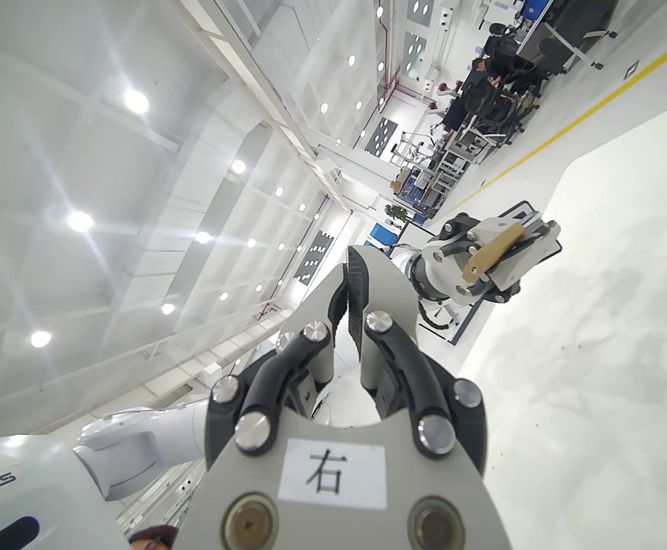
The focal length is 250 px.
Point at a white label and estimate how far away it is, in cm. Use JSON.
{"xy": [320, 472], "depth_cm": 5.0}
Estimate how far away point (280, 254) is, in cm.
667.5
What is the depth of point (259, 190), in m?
4.837
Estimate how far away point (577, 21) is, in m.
1.943
